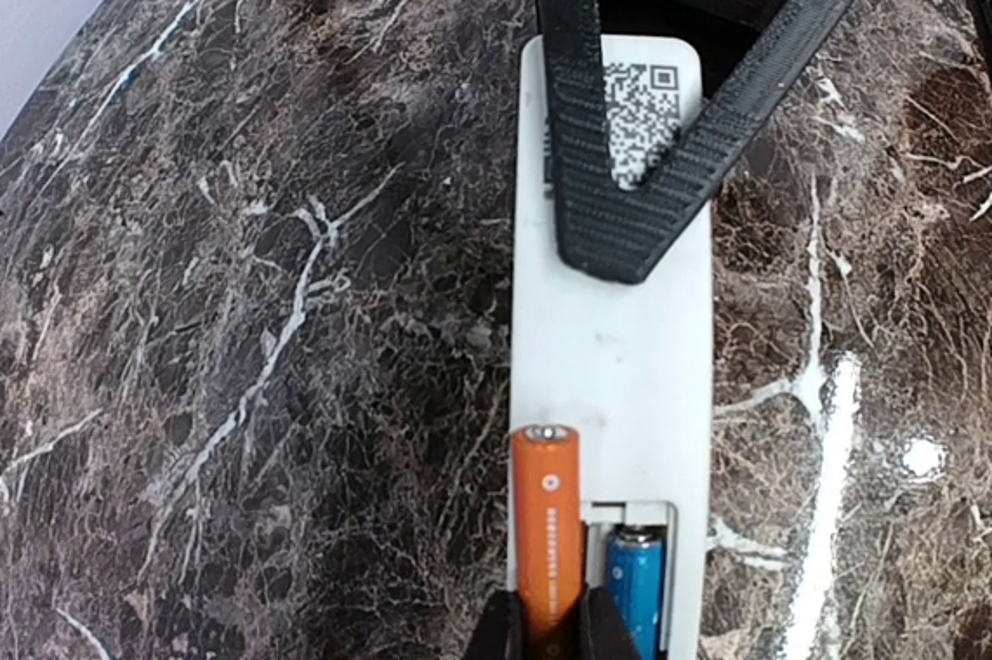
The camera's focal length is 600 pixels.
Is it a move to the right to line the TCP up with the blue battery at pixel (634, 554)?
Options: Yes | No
Yes

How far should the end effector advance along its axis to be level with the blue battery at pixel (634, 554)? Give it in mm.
8 millimetres

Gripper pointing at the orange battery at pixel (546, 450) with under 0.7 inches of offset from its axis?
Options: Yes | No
No

